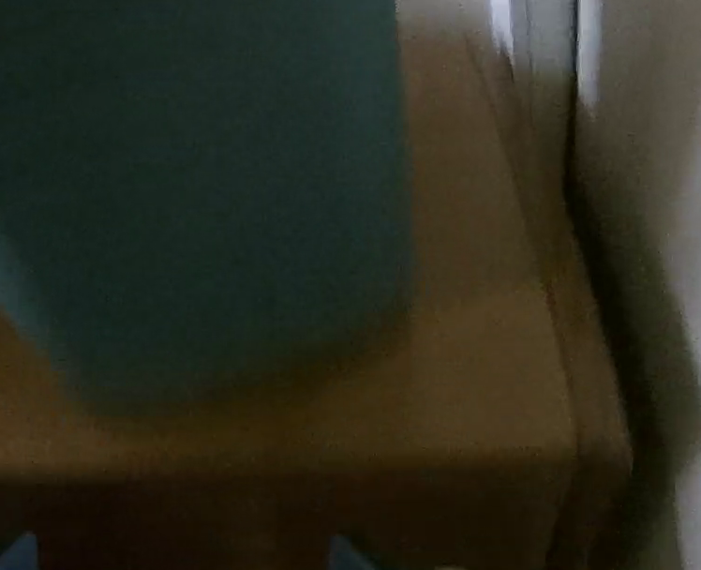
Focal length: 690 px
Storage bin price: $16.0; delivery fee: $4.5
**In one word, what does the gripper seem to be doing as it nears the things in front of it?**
Reaching

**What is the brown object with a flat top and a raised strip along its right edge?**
A piece of wooden furniture

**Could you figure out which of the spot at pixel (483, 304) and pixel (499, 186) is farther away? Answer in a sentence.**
Pixel (499, 186), it's more distant.

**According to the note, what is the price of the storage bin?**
The storage bin costs $16.0.

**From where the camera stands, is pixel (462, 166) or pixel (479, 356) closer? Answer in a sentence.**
I'd say pixel (479, 356).

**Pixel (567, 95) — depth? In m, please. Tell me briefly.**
0.559m.

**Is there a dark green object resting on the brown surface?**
Yes, a dark green object is sitting on the brown surface.

